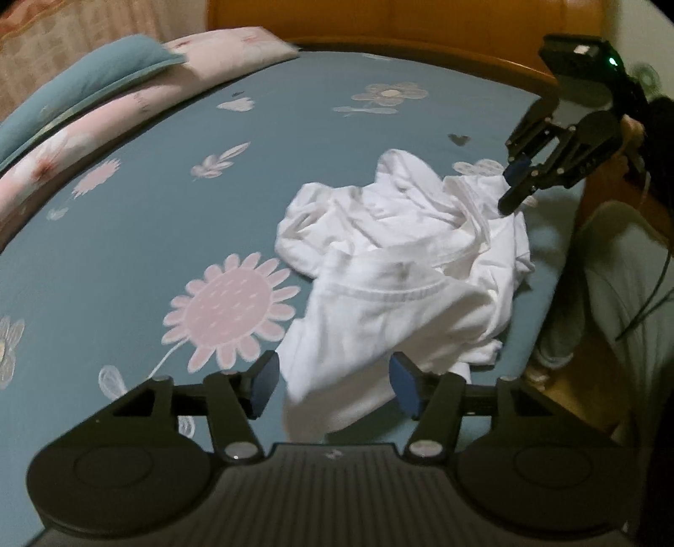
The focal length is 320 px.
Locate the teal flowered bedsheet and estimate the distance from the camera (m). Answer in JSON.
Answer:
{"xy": [168, 177], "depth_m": 0.476}

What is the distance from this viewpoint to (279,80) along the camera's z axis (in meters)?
0.73

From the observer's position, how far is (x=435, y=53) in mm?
684

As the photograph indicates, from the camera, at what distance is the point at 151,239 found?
378 millimetres

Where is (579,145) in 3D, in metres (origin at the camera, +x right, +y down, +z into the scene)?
(0.199, -0.113, 0.178)

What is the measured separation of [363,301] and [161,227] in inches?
14.15

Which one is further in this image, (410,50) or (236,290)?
(410,50)

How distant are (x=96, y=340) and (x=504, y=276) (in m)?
0.41

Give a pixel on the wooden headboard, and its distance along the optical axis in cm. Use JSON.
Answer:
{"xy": [404, 21], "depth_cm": 67.1}

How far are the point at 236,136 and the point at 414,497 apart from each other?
61.4 centimetres

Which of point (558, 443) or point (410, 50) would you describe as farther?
point (410, 50)

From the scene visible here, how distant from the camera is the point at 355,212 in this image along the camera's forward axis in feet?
0.88

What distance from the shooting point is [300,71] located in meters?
0.77

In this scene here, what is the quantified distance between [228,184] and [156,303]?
0.687 feet

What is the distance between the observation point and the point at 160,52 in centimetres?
58.0

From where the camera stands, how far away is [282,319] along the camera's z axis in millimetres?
283

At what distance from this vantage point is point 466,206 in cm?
23.0

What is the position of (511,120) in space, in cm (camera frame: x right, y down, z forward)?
(35.3, -32.7, 49.0)

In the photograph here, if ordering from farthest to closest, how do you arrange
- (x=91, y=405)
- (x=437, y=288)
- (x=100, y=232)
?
(x=100, y=232) → (x=91, y=405) → (x=437, y=288)

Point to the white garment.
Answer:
(404, 261)
